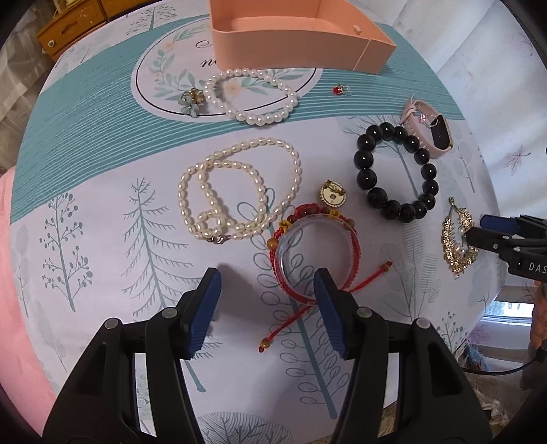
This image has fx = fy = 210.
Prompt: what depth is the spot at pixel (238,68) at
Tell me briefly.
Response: Roughly 15.3 cm from the viewpoint.

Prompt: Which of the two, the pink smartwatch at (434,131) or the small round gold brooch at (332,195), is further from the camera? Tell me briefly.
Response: The pink smartwatch is more distant.

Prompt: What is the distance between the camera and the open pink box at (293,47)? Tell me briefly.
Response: It's about 13.9 cm away.

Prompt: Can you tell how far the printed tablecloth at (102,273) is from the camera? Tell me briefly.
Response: Depth: 11.8 cm.

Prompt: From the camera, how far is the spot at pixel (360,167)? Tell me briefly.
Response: Maybe 14.2 cm.

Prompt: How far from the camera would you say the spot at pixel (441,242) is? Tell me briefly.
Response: The spot at pixel (441,242) sits about 14.5 cm away.

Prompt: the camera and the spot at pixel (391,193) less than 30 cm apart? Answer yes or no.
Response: yes

